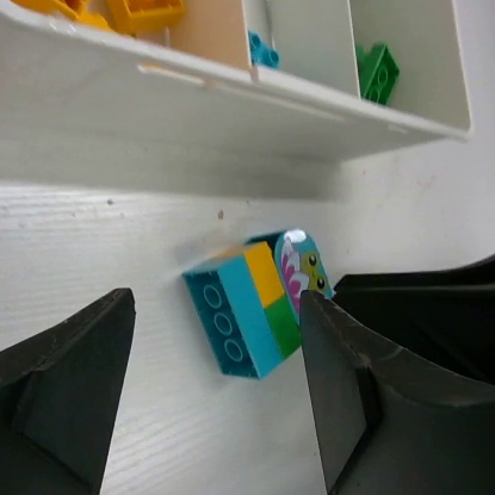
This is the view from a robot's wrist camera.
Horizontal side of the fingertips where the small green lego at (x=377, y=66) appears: right
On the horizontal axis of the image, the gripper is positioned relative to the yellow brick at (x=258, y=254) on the left.
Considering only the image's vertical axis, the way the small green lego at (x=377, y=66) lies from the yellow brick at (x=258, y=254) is up.
